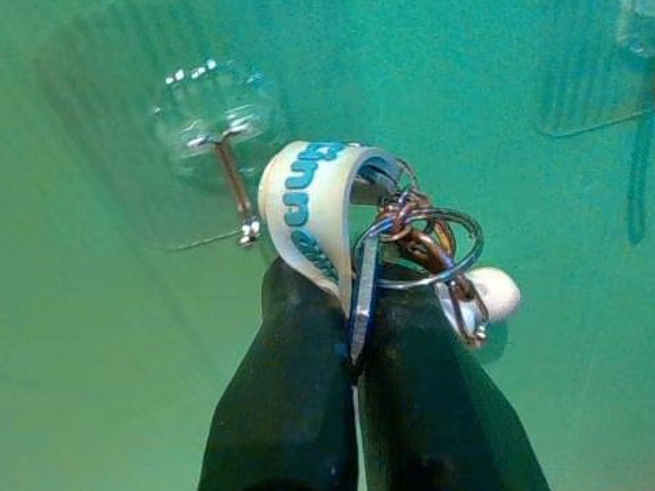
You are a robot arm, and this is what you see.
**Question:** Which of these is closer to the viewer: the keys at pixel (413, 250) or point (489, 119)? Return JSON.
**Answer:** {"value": "keys at pixel (413, 250)"}

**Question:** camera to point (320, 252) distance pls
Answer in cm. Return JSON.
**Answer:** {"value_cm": 8.5}

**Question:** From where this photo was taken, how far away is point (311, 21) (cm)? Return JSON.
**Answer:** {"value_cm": 10.8}

